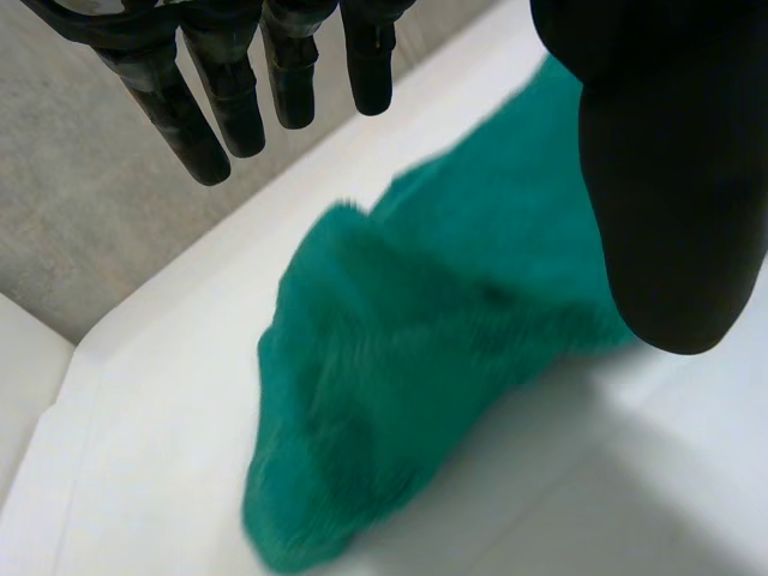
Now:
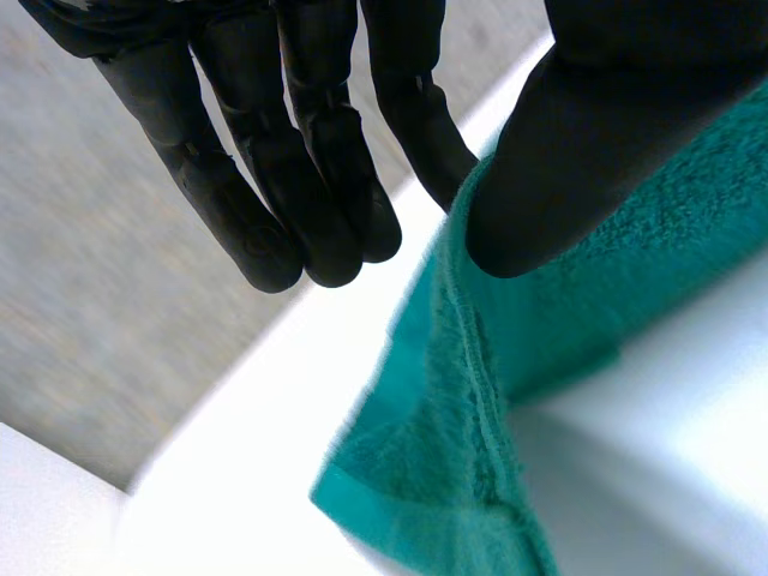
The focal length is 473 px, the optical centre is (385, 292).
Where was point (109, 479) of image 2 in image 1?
[58, 329]
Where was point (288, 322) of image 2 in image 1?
[259, 198]
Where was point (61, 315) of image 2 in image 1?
[12, 148]
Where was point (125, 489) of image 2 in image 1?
[74, 341]
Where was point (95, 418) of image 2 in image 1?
[46, 266]
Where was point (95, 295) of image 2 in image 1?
[51, 133]
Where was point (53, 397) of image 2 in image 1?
[0, 237]
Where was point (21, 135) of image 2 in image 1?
out of view
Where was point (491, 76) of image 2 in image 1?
out of view
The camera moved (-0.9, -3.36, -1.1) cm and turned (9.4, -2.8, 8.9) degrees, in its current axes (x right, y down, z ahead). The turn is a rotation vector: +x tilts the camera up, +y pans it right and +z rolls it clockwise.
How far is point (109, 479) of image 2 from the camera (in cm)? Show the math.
Match in image 1: (58, 329)
Lens distortion: small
With the camera's turn undone = (58, 329) rotated by (-9.4, 2.8, -8.9) degrees = (96, 455)
Shift in y = 455 − 479 = -24 px
Pixels from centre = 455 − 292 = 163 px
Depth = (focal length × move down − pixels from centre × move ahead) / shift = (473 × (-3.36) − 163 × (-1.1)) / (-24) = (-1589.28 − (-179.3)) / (-24) = -1409.98 / (-24) = 58.7 cm
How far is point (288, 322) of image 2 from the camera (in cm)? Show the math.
Match in image 1: (259, 198)
Lens distortion: small
With the camera's turn undone = (259, 198) rotated by (-9.4, 2.8, -8.9) degrees = (278, 295)
Shift in y = 295 − 322 = -27 px
Pixels from centre = 295 − 292 = 3 px
Depth = (focal length × move down − pixels from centre × move ahead) / shift = (473 × (-3.36) − 3 × (-1.1)) / (-27) = (-1589.28 − (-3.3)) / (-27) = -1585.98 / (-27) = 58.7 cm
